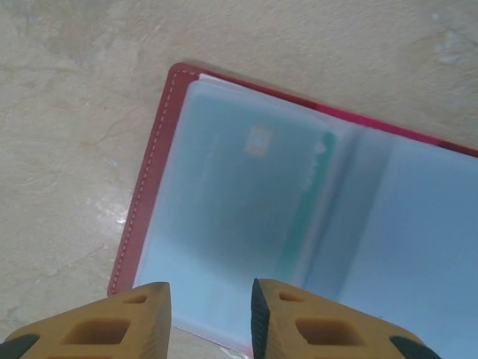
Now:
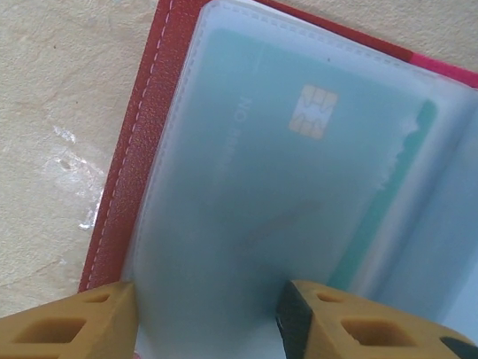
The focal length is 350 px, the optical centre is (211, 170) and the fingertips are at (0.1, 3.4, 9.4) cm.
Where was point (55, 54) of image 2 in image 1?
[105, 112]
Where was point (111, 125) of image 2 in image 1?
[138, 154]
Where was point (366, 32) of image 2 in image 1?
[290, 92]
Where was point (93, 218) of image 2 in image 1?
[125, 217]
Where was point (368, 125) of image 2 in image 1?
[294, 149]
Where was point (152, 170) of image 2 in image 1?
[161, 183]
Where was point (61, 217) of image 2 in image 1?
[105, 216]
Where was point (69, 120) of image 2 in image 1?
[112, 152]
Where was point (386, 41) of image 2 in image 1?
[301, 97]
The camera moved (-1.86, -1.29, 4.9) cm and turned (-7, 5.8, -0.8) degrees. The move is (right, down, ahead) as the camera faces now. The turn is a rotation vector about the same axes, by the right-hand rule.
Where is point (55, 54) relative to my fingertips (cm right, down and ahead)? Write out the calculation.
In image 1: (105, 112)
Lens distortion: small
Corrected for the turn = (105, 112) rotated by (7, -5.8, 0.8) degrees = (62, 62)
Disparity in y = 62 - 54 = 8 px, too small to triangulate
Depth by eye ≈ 9.2 cm
Right of the camera = (x - centre x) · depth / focal length = (55 - 211) · 9.2 / 350 = -4.1 cm
Down from the camera = (y - centre y) · depth / focal length = (54 - 170) · 9.2 / 350 = -3.0 cm
From the fingertips = (right, down, depth) - fingertips = (-4.1, -3.0, 9.2) - (0.1, 3.4, 9.4) = (-4.2, -6.4, -0.2) cm
If I closed now, would that point be between the fingertips? no
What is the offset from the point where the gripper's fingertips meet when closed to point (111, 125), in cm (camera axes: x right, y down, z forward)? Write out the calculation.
In image 1: (138, 154)
Lens distortion: small
Corrected for the turn = (138, 154) rotated by (7, -5.8, 0.8) degrees = (99, 108)
Disparity in y = 108 - 125 = -17 px
Pixels from centre = 108 - 170 = -62 px
Depth = (focal length · move down - pixels from centre · move ahead) / disparity = (350 · (-1.29) - (-62) · 4.9) / (-17) = (-451.5 - (-303.8)) / (-17) = -147.7 / (-17) = 8.7 cm
Right of the camera = (x - centre x) · depth / focal length = (111 - 211) · 8.7 / 350 = -2.5 cm
Down from the camera = (y - centre y) · depth / focal length = (125 - 170) · 8.7 / 350 = -1.1 cm
From the fingertips = (right, down, depth) - fingertips = (-2.5, -1.1, 8.7) - (0.1, 3.4, 9.4) = (-2.6, -4.5, -0.7) cm
If I closed now, would that point be between the fingertips? no
